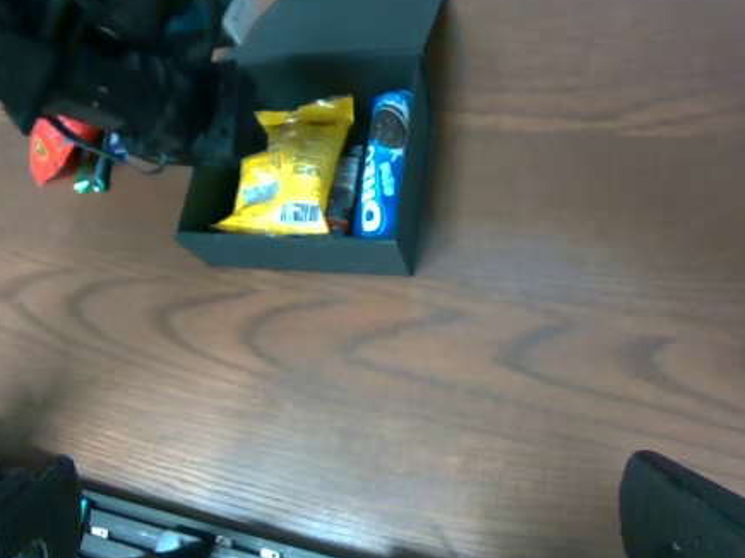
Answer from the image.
The blue packet: nearer than 780 mm to the end effector's fingertips?
(a) Yes (b) No
(a)
